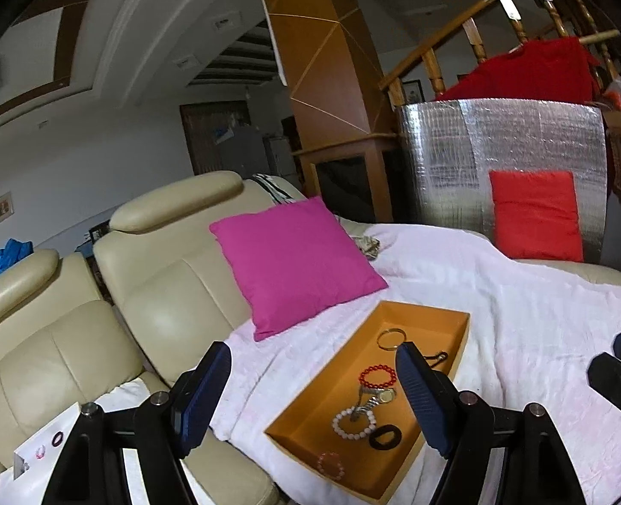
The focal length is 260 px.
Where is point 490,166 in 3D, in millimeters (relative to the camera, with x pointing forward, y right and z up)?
(893, 767, 389)

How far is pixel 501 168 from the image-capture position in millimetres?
860

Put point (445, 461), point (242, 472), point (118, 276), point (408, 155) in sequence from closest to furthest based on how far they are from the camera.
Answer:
point (445, 461), point (242, 472), point (118, 276), point (408, 155)

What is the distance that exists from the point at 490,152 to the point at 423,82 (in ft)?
12.299

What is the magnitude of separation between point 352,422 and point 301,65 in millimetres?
1346

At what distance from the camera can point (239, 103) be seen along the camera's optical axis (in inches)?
183.51

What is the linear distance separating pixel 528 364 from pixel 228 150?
487.8 centimetres

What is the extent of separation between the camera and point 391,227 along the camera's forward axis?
931 millimetres

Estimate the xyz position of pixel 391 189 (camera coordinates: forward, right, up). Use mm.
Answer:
(1118, 363, 285)

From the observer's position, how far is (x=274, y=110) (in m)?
4.992

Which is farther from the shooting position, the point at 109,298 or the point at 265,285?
the point at 109,298

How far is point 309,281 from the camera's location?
26.05 inches

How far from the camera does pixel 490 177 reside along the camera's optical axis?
2.957ft

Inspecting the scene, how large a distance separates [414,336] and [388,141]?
908 mm

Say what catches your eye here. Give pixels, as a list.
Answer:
- red bead bracelet (378, 377)
- red cushion (536, 216)
- gold bangle (391, 338)
- pink bead bracelet (330, 464)
- black hair tie (385, 437)
- white bead bracelet (352, 425)

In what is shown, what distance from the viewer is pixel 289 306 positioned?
2.065 ft

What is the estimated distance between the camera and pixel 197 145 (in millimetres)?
4123

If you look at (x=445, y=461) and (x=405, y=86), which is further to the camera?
(x=405, y=86)
